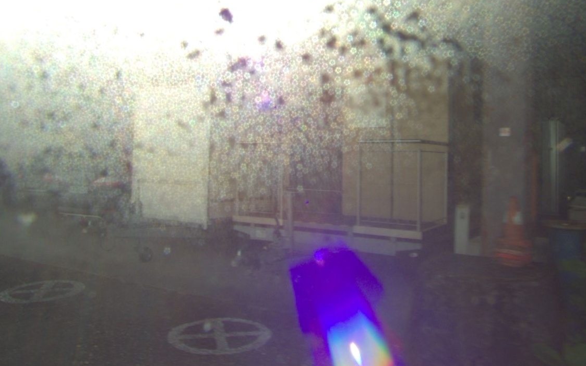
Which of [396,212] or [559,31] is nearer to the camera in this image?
[396,212]

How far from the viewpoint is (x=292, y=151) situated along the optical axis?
7.24m

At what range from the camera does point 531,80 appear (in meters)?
3.90

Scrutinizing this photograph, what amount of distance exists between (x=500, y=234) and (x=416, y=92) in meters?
3.32

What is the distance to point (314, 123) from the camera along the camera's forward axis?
7196 mm

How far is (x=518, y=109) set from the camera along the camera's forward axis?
3.83 meters

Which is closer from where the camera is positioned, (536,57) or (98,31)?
(536,57)

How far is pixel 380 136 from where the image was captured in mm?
6552

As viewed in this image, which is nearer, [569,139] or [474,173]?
[474,173]

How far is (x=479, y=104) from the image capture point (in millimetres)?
7246

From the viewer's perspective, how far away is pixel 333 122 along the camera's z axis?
22.9 ft

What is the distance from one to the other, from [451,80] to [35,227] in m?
8.02

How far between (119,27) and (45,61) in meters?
6.71

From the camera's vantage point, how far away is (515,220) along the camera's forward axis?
139 inches

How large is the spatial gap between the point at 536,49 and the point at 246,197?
3.77 meters

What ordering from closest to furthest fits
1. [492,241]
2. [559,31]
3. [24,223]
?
[492,241]
[24,223]
[559,31]

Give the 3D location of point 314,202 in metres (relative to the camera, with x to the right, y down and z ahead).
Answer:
(0.30, 0.25, 7.14)

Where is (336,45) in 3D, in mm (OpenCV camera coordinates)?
(592, -1803, 6866)

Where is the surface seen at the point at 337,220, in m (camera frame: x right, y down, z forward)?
(0.54, 0.43, 6.25)

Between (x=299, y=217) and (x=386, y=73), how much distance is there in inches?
82.2

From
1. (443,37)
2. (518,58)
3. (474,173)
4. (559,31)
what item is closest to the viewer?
(518,58)

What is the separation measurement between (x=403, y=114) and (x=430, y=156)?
624 millimetres

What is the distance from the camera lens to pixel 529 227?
3724 millimetres
